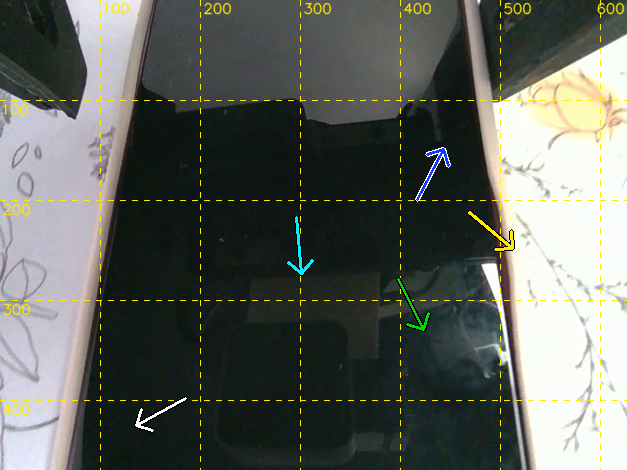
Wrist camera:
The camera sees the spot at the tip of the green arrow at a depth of 81 mm.
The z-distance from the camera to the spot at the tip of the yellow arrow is 87 mm.
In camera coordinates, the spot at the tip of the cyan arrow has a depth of 85 mm.
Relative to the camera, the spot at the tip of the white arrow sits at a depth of 76 mm.
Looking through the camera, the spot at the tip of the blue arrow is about 92 mm away.
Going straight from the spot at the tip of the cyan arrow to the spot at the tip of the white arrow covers 42 mm.
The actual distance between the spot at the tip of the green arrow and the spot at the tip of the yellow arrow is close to 25 mm.
